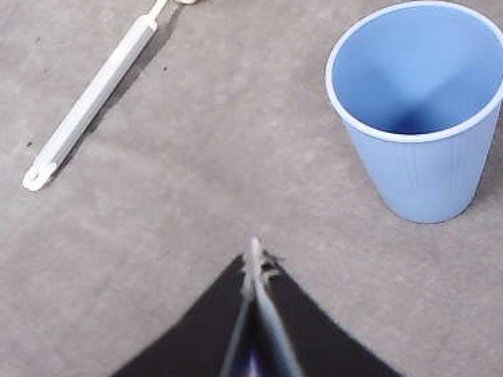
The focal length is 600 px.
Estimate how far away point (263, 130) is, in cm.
42.2
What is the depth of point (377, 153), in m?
0.285
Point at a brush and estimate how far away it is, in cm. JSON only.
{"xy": [117, 62], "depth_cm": 48.7}
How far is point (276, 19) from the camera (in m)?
0.478
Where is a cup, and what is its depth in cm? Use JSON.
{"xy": [421, 102], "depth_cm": 34.2}
